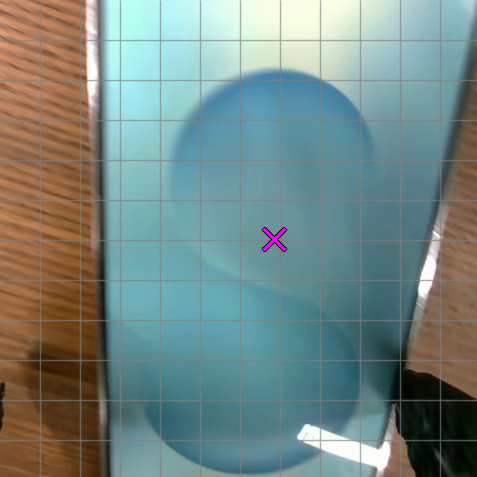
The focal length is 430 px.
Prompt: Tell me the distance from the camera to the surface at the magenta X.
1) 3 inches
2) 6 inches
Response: 1

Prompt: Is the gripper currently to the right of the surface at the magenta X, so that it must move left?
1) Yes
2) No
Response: 2

